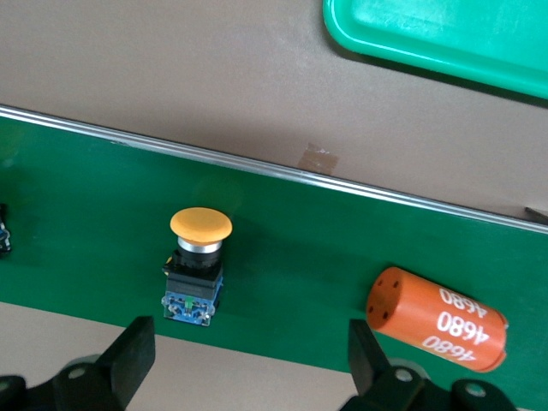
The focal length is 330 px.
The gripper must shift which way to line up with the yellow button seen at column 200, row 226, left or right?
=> left
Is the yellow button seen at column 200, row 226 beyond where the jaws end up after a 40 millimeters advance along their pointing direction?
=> yes
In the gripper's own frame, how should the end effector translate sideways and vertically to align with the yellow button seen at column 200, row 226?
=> 37 millimeters left / 41 millimeters up
